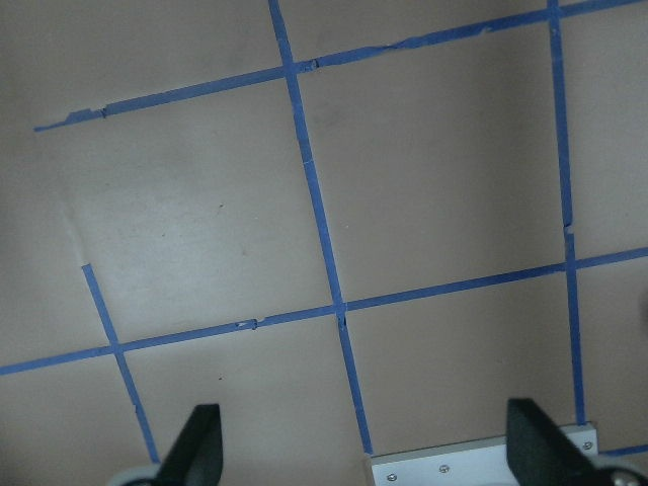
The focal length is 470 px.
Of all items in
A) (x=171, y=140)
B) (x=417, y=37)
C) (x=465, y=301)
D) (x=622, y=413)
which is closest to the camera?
(x=417, y=37)

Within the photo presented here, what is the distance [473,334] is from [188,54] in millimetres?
394

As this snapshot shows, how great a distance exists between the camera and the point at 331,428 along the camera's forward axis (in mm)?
535

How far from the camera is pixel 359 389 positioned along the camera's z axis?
1.705ft

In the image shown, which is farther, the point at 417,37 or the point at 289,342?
the point at 289,342

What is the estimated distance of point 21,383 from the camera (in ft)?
1.724

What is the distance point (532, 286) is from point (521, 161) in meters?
0.129

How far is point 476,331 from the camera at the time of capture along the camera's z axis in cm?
49.7

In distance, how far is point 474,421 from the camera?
529 mm

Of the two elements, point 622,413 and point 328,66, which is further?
point 622,413

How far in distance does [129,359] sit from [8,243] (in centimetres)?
17.1

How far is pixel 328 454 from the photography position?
544 mm

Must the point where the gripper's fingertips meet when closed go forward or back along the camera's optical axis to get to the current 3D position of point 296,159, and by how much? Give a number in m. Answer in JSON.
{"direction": "forward", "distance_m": 0.290}

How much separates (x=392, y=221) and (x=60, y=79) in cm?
33.8

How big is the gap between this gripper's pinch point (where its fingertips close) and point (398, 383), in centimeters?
37.5

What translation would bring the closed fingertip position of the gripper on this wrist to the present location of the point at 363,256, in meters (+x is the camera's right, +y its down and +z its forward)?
(0.027, -0.044, 0.316)

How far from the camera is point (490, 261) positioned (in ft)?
1.560

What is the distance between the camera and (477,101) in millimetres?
433

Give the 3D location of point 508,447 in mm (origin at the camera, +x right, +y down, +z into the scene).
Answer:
(56, 63, 145)

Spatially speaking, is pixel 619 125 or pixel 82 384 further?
pixel 82 384

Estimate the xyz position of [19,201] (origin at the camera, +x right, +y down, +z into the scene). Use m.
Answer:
(-0.305, -0.041, 0.467)

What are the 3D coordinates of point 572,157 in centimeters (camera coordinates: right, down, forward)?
(23.3, -8.1, 44.5)

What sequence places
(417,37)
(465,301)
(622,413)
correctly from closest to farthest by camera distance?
(417,37), (465,301), (622,413)

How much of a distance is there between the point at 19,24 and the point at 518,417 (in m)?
0.502

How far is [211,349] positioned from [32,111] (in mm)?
291

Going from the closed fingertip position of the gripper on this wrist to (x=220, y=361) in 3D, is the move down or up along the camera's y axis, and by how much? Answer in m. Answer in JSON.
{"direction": "down", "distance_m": 0.072}

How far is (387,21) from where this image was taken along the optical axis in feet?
1.362
